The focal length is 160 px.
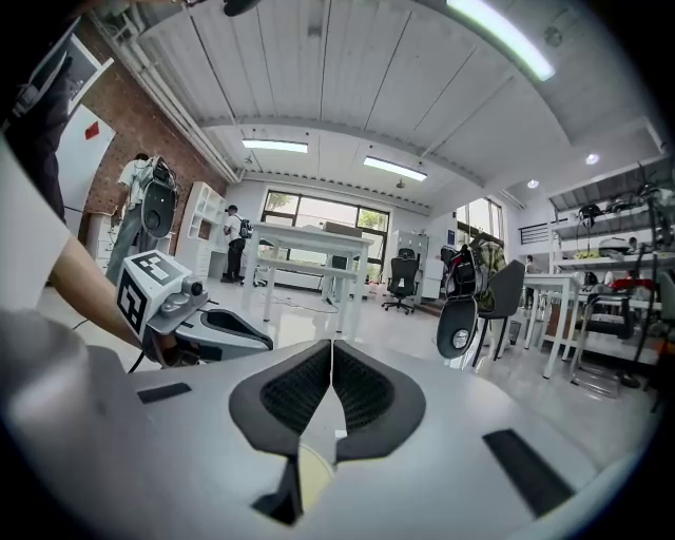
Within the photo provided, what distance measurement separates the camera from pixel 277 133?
7.777 feet

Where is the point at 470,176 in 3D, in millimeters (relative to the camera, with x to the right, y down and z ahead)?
(2716, -1726, 2352)

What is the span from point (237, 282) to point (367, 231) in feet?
11.755

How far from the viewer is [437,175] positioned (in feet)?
9.167

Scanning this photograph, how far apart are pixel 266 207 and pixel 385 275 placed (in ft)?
12.502

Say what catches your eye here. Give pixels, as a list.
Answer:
- cream strip (313, 468)
- office chair (504, 290)

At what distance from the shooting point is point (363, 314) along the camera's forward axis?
232.8 centimetres

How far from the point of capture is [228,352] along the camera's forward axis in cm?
13.5

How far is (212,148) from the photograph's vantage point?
2.188 metres

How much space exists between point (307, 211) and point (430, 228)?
3721 millimetres

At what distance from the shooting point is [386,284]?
368.1 cm

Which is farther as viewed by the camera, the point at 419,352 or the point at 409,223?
the point at 409,223

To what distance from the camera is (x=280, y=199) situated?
4.185 metres

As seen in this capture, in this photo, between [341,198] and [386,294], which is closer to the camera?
[386,294]

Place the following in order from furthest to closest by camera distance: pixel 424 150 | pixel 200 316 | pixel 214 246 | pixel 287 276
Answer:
1. pixel 287 276
2. pixel 214 246
3. pixel 424 150
4. pixel 200 316

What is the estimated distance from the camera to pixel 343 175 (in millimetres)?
3602

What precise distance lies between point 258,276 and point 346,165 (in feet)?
11.069

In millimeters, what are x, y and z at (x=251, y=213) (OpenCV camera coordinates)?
(-2189, -1321, 3851)
